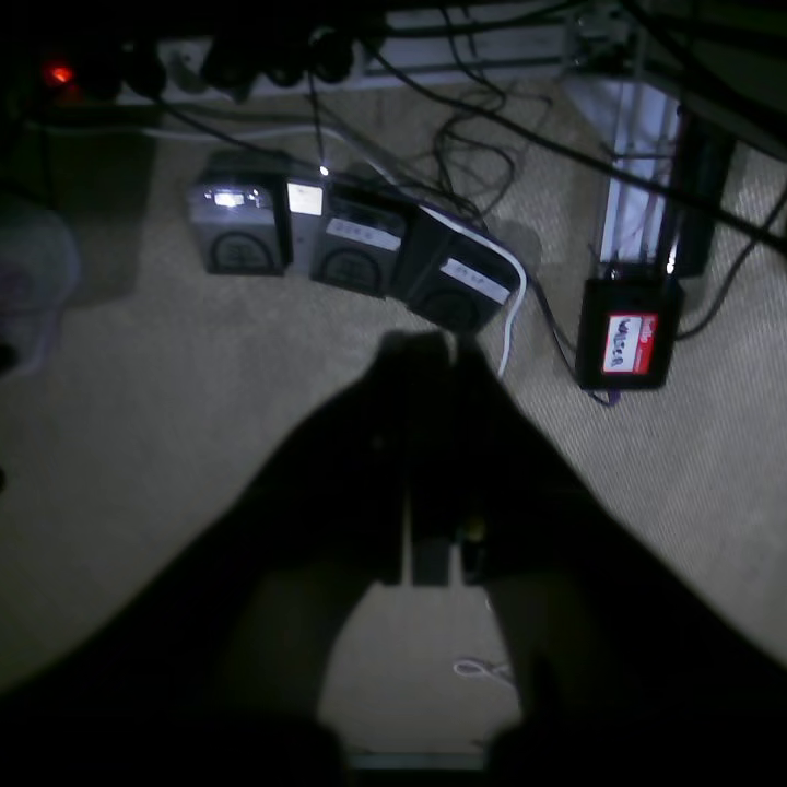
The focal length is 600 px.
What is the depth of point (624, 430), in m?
0.789
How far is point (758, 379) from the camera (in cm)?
73.0
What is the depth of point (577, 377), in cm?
67.7
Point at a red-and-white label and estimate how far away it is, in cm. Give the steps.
Pixel: (629, 339)
Endpoints: (624, 374), (634, 313)
Size in pixels = sqrt((634 - 624)^2 + (374 - 313)^2) = 62 px
Real size ≈ 6.9 cm
Distance from the camera = focal length * real size / size in pixels = 600 * 6.9 / 62 = 66.8 cm
